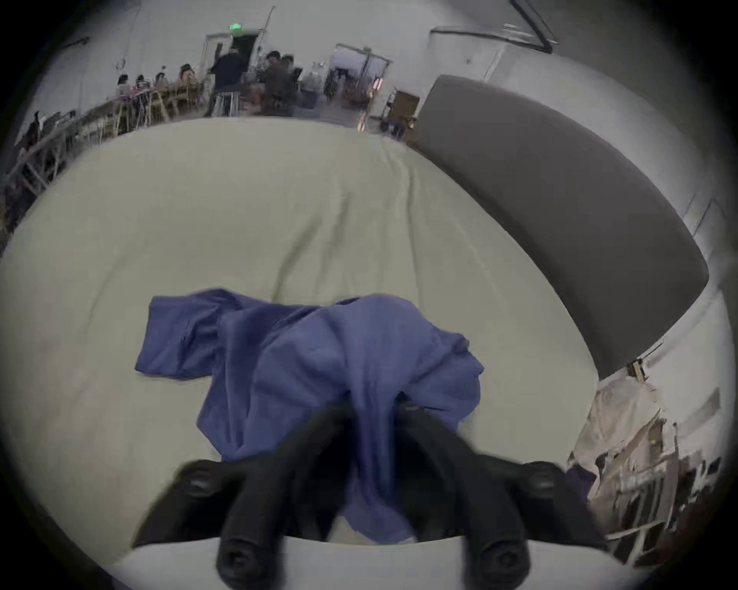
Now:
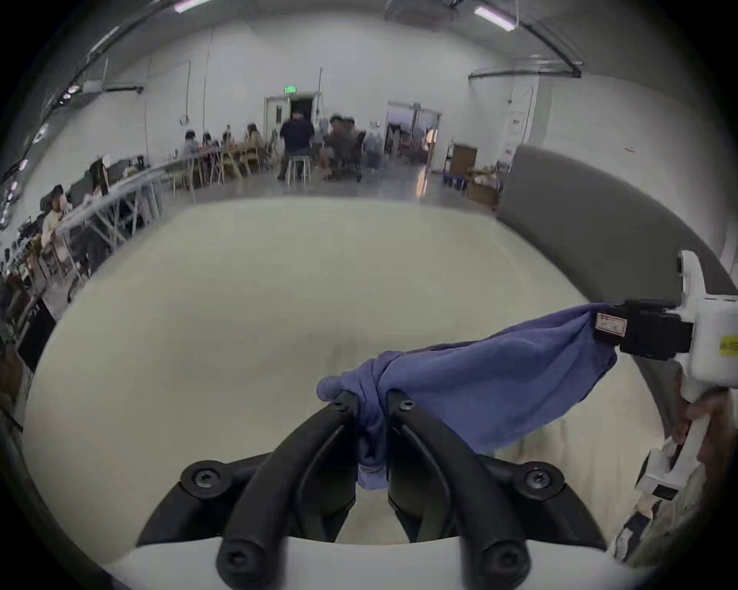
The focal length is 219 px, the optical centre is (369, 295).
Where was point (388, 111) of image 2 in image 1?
[334, 53]
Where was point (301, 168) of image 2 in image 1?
[229, 104]
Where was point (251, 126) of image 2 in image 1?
[186, 65]
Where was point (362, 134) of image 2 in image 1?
[298, 70]
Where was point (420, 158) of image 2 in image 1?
[361, 103]
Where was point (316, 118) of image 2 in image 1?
[256, 56]
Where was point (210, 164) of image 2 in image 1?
[138, 107]
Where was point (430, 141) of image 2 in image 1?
[375, 88]
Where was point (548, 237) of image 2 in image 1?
[454, 155]
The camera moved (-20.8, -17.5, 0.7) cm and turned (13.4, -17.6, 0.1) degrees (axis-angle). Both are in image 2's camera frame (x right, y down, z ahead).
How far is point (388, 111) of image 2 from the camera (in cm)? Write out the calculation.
Match in image 1: (334, 53)
Lens distortion: too large to triangulate
Depth: about 492.9 cm
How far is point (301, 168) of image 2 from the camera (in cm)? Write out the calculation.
Match in image 1: (229, 104)
Lens distortion: too large to triangulate
Depth: about 332.4 cm
